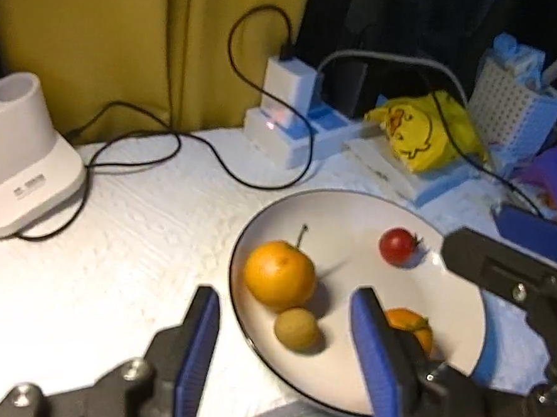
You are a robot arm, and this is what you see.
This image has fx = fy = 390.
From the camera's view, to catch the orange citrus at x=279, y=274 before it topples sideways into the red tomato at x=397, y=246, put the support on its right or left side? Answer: right
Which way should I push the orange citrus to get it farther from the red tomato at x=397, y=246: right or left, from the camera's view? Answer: left
